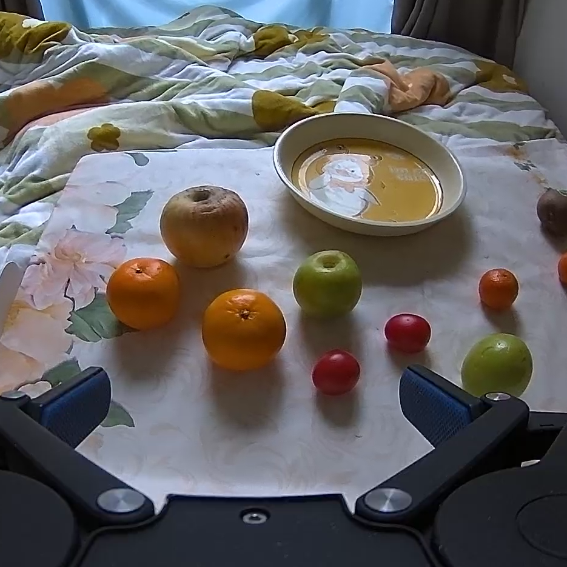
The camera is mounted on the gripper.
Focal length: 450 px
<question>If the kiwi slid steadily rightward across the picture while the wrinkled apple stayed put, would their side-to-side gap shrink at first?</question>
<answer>no</answer>
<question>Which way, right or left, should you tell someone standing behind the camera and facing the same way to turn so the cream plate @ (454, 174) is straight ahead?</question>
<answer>right</answer>
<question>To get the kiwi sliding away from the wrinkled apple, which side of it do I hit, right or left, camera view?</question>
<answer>left</answer>
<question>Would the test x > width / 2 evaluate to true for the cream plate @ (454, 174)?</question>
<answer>yes</answer>
